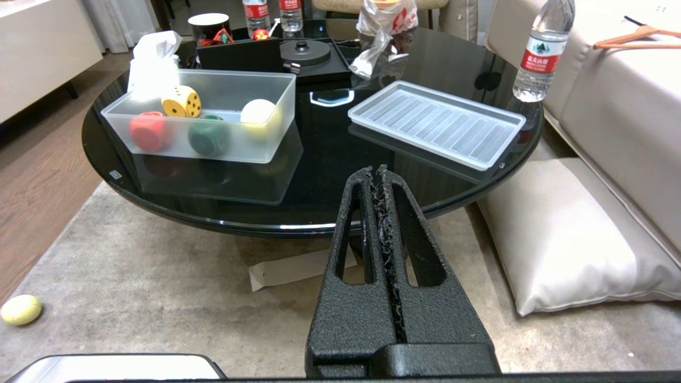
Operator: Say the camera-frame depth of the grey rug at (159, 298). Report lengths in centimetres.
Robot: 82.2 centimetres, roughly.
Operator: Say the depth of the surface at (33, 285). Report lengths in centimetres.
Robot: 85.9 centimetres, roughly.
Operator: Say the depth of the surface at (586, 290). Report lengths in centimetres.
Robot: 72.6 centimetres, roughly.
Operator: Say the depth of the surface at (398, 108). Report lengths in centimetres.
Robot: 65.5 centimetres, roughly.
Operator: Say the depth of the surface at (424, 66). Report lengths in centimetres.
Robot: 81.2 centimetres, roughly.
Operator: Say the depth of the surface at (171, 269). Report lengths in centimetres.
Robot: 88.8 centimetres, roughly.
